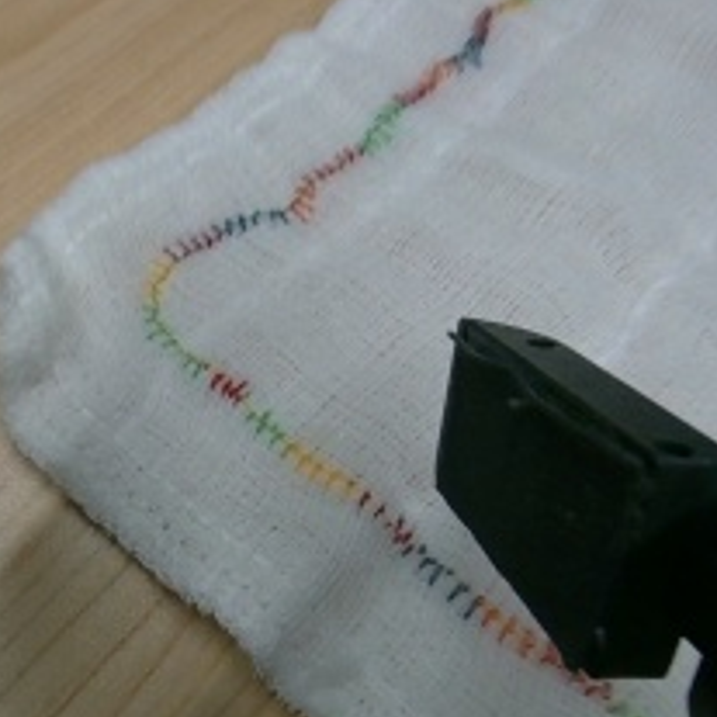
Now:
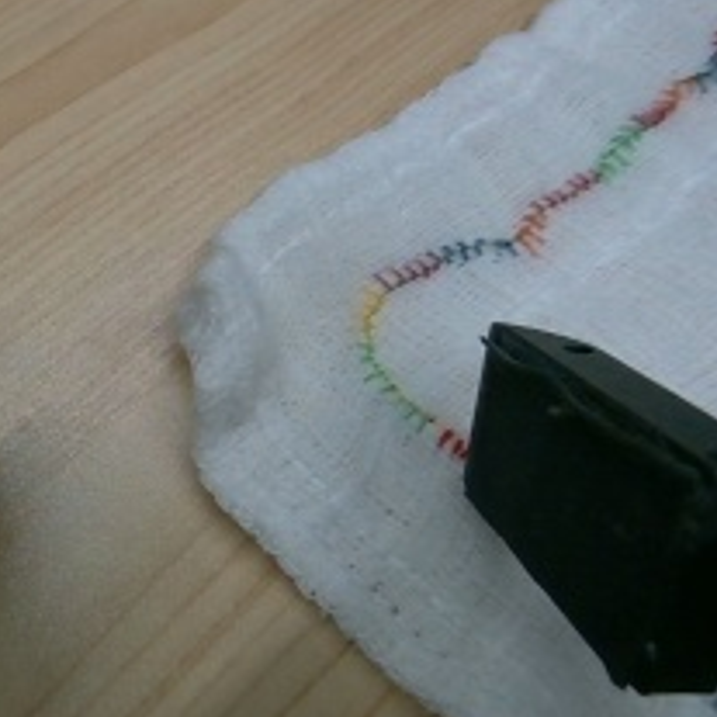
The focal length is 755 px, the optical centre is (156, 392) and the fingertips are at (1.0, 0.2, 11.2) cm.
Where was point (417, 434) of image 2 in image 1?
[192, 379]
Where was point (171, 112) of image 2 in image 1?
out of view
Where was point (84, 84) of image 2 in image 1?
out of view
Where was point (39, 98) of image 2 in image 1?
out of view
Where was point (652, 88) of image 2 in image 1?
[416, 70]
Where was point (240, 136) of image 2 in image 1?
[59, 141]
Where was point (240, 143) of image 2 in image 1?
[59, 147]
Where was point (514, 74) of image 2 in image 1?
[295, 67]
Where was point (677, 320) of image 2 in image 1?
[420, 266]
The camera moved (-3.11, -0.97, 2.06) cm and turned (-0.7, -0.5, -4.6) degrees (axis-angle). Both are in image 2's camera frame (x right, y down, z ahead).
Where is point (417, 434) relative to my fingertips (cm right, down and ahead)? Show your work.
Same point in image 1: (192, 379)
Lens distortion: small
Corrected for the turn = (192, 379) rotated by (0.7, 0.5, 4.6) degrees = (200, 373)
Disparity in x = 200 - 417 = -217 px
Pixels from centre = 200 - 156 = 44 px
Depth = (focal length · move right - pixels from centre · move ahead) / disparity = (755 · (-3.11) - 44 · 2.06) / (-217) = (-2348.05 - 90.64) / (-217) = -2438.69 / (-217) = 11.2 cm
Right of the camera = (x - centre x) · depth / focal length = (417 - 156) · 11.2 / 755 = 3.9 cm
Down from the camera = (y - centre y) · depth / focal length = (434 - 392) · 11.2 / 755 = 0.6 cm
From the fingertips = (right, down, depth) - fingertips = (3.9, 0.6, 11.2) - (1.0, 0.2, 11.2) = (2.9, 0.4, 0.0) cm
Would the fingertips close on that exact spot? maybe
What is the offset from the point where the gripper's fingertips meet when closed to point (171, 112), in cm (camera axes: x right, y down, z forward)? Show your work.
Same point in image 1: out of view, so can't triangulate
Depth by eye ≈ 14.0 cm
Right of the camera = (x - centre x) · depth / focal length = (171 - 156) · 14.0 / 755 = 0.3 cm
Down from the camera = (y - centre y) · depth / focal length = (112 - 392) · 14.0 / 755 = -5.2 cm
From the fingertips = (right, down, depth) - fingertips = (0.3, -5.2, 14.0) - (1.0, 0.2, 11.2) = (-0.7, -5.4, 2.8) cm
Would the fingertips close on that exact spot? no
